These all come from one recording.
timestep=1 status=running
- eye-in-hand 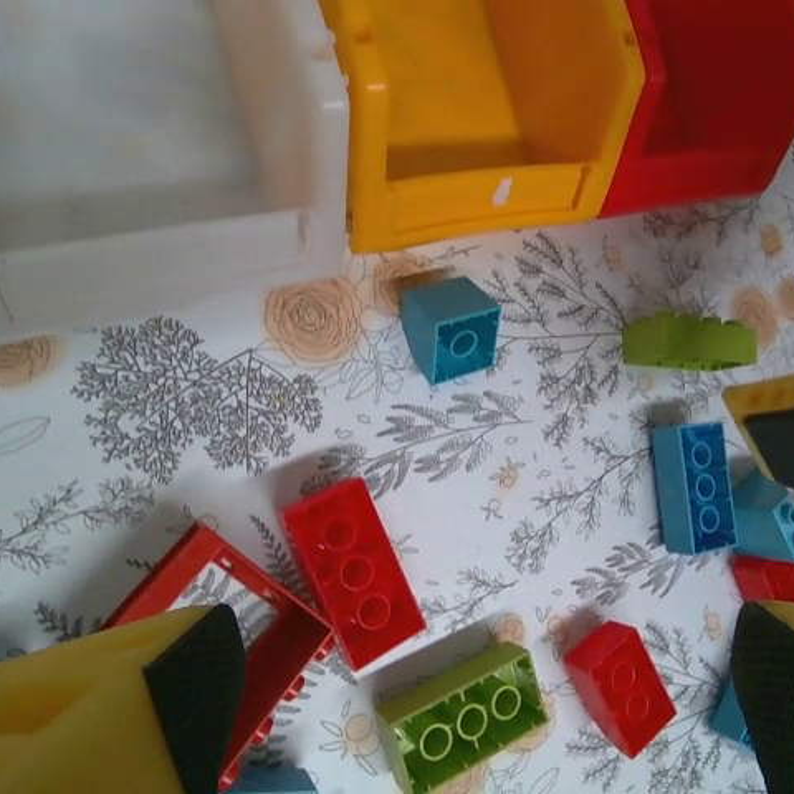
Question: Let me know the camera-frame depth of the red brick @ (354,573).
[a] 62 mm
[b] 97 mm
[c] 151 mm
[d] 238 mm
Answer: d

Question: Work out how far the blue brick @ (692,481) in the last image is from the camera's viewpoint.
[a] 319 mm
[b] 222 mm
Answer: a

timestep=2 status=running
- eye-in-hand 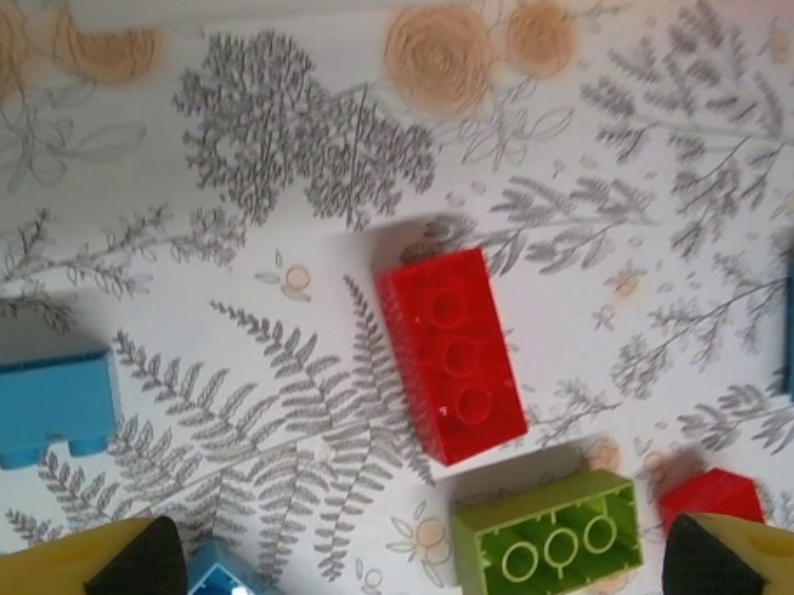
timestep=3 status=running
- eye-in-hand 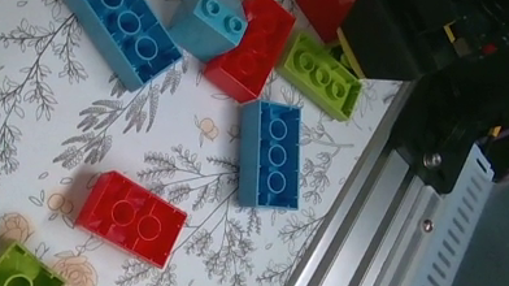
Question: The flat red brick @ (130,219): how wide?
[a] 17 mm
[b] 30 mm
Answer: b

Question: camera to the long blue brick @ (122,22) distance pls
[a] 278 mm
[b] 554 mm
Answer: a

